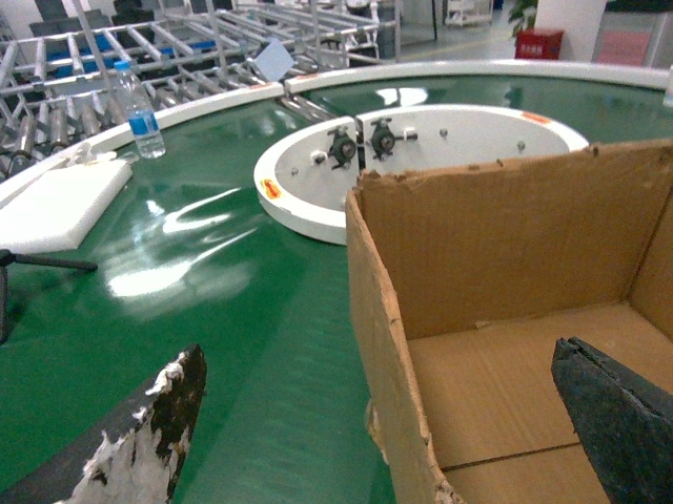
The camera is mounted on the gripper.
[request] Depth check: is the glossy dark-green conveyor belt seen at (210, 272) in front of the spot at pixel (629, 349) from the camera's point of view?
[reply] no
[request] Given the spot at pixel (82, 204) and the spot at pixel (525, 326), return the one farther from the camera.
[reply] spot at pixel (82, 204)
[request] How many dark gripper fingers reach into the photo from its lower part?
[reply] There are two gripper fingers.
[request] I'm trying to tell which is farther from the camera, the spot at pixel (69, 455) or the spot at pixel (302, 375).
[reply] spot at pixel (302, 375)
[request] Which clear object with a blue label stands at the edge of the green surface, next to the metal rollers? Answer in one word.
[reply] Bottle
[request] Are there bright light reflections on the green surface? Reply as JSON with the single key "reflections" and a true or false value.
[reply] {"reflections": true}
